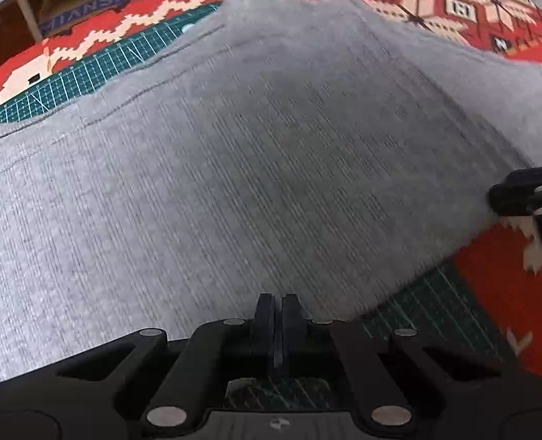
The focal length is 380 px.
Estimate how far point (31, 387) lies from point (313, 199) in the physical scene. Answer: 154 mm.
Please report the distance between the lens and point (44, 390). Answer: 60 mm.
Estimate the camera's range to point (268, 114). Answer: 207 mm.
